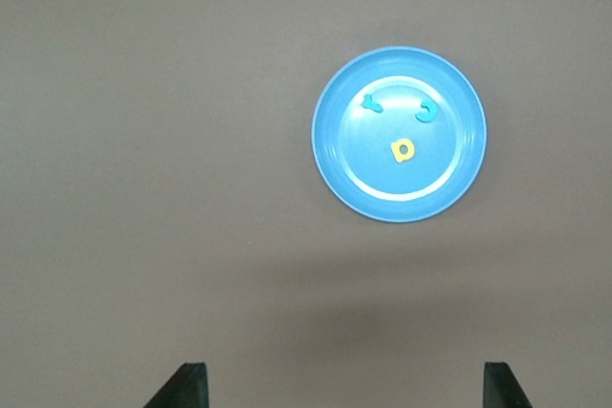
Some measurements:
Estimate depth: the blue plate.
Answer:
54.9 centimeters.
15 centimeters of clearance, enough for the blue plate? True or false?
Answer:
False.
